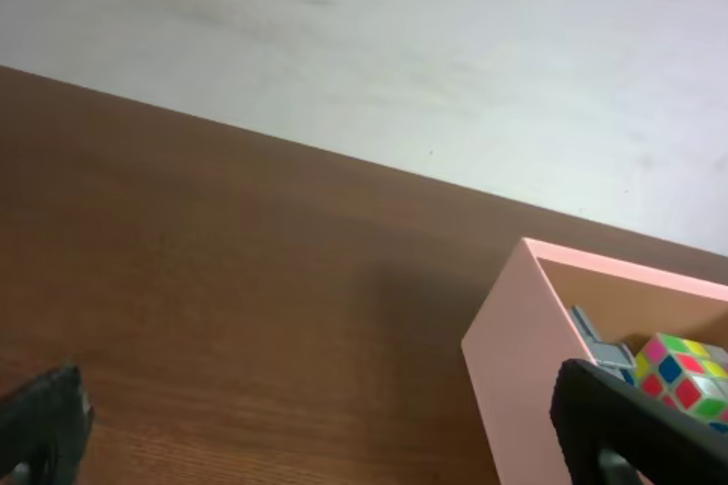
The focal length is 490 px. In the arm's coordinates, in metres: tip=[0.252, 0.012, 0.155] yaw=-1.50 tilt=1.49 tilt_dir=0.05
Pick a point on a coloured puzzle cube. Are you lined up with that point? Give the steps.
Coloured puzzle cube: at (691, 374)
Going straight down, the gripper lands: below the image
Offset right in the image ~ 0.279 m
Offset up in the image ~ 0.157 m
Image right, in the arm's axes = (cos(yaw), sin(yaw)) = (cos(-1.50), sin(-1.50)) = (0.071, -0.997)
Image up, in the arm's axes = (-sin(yaw), cos(yaw)) = (0.997, 0.071)
Move = offset right * image right + offset up * image up = 0.279 * (0.071, -0.997) + 0.157 * (0.997, 0.071) = (0.176, -0.267) m
Goal = tip + move = (0.252, 0.012) + (0.176, -0.267) = (0.428, -0.255) m
Length of the move = sqrt(0.176**2 + (-0.267)**2) = 0.320 m
Lined up (within 0.02 m)? 0.320 >= 0.02, so no
